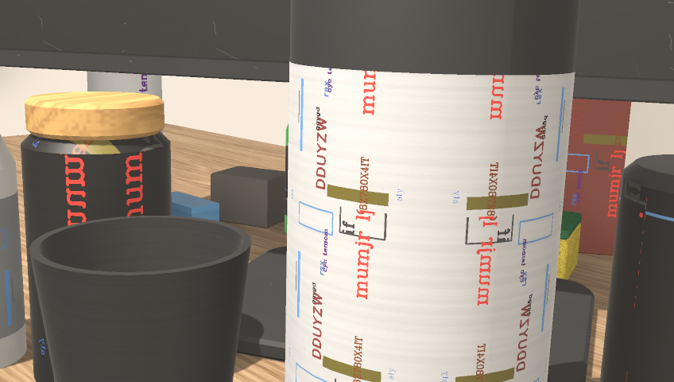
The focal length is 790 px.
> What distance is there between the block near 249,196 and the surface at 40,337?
31.5 cm.
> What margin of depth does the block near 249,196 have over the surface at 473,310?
42.7 cm.
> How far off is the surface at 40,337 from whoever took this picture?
34.4 cm.
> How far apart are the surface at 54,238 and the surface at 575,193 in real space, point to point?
42.0 cm.
